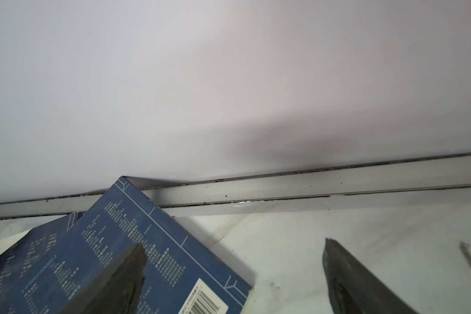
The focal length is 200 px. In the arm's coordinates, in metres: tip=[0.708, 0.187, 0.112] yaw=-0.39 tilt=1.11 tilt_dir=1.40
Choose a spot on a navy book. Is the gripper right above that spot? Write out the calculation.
Navy book: pixel (192, 288)
Going straight down, the gripper lands at: (270, 263)
Gap right in the picture ≈ -0.061 m
Gap up in the picture ≈ -0.015 m
Picture right, in the arm's axes = (cos(yaw), sin(yaw)) = (cos(-0.39), sin(-0.39)) = (0.925, -0.380)
Picture up, in the arm's axes = (-sin(yaw), cos(yaw)) = (0.380, 0.925)
Move = gap right × picture right + gap up × picture up = -0.061 × (0.925, -0.380) + (-0.015) × (0.380, 0.925) = (-0.062, 0.009) m
New position = tip + move = (0.708, 0.187) + (-0.062, 0.009) = (0.646, 0.196) m
Distance to move = √((-0.062)² + 0.009²) = 0.063 m
Lined up (within 0.02 m)? 0.063 ≥ 0.02, so no
